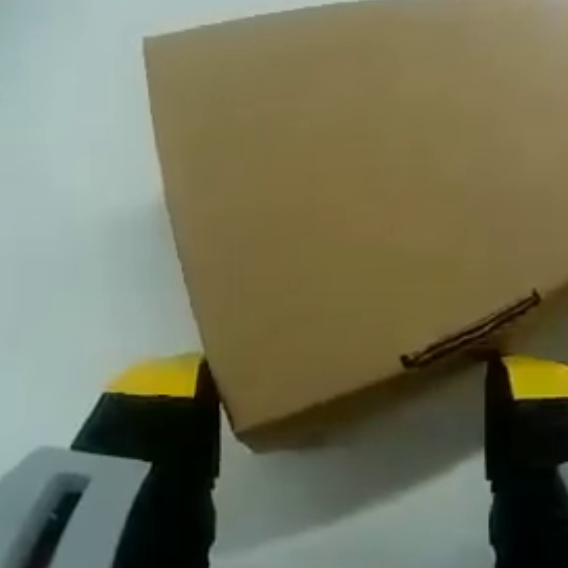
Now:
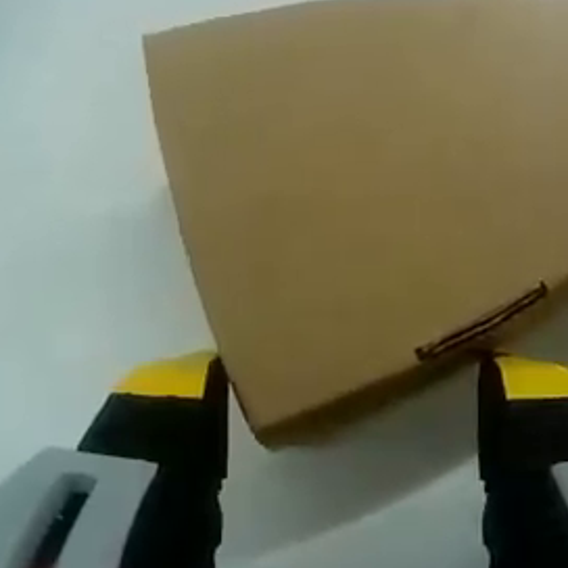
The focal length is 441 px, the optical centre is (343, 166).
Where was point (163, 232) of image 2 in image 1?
[174, 306]
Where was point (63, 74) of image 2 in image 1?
[69, 101]
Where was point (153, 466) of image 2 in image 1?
on the gripper
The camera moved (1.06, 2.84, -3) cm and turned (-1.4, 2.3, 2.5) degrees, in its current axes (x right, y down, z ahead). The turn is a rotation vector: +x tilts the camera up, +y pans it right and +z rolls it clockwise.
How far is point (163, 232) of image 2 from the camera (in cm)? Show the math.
Match in image 1: (174, 306)
Lens distortion: too large to triangulate
Estimated depth ≈ 21.1 cm
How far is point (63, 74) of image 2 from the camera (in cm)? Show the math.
Match in image 1: (69, 101)
Lens distortion: too large to triangulate
Estimated depth ≈ 29.0 cm
